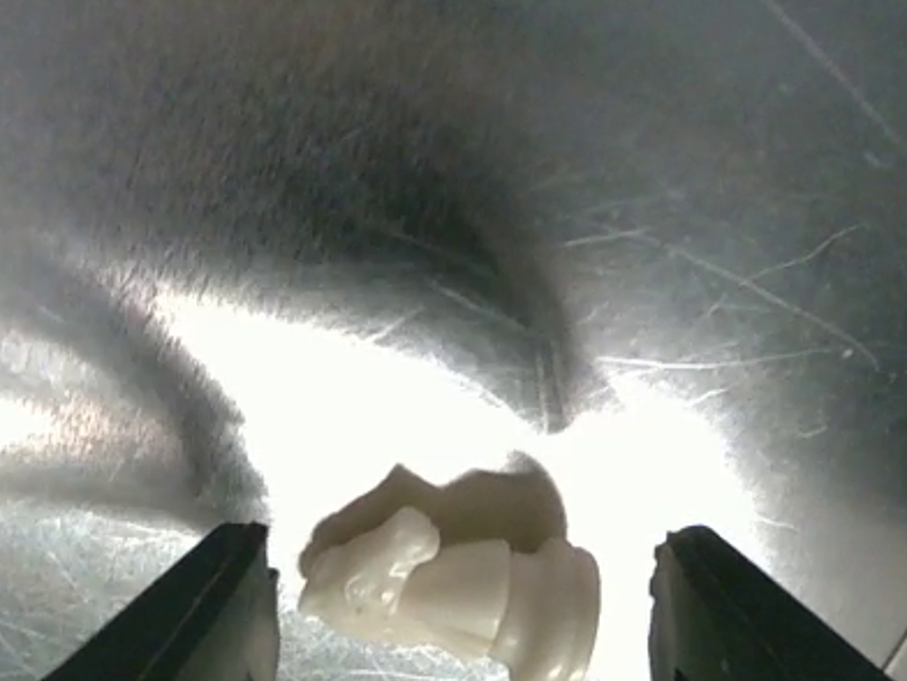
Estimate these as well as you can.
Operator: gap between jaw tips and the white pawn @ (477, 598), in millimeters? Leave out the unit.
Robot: 3
